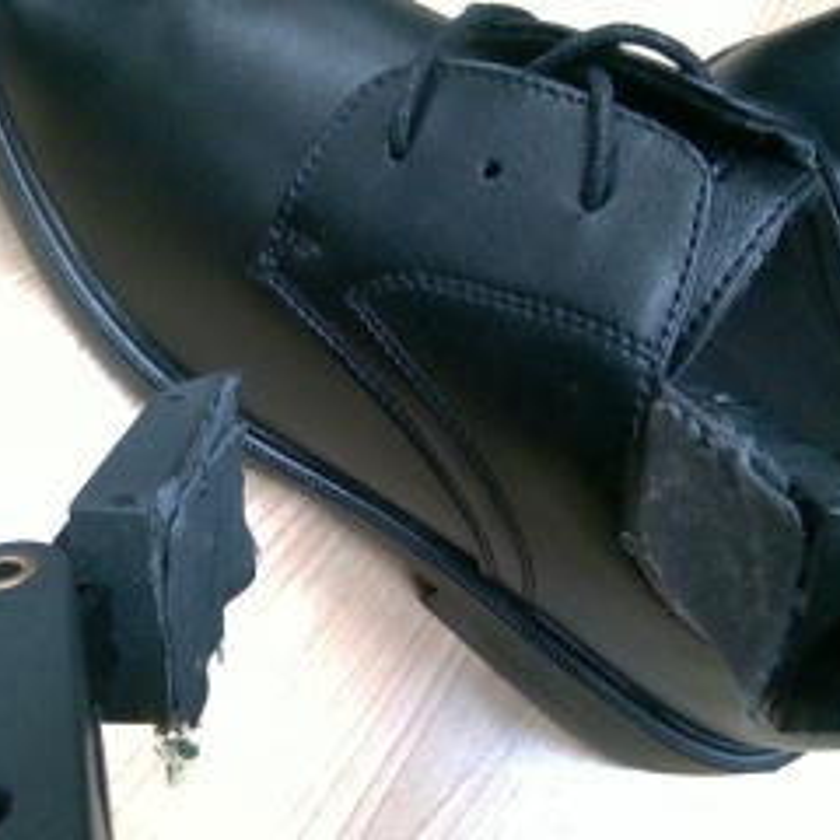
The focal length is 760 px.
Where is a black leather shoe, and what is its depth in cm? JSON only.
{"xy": [456, 222], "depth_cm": 12.5}
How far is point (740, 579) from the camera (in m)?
0.081
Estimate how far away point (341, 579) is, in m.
0.183
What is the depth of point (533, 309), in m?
0.120
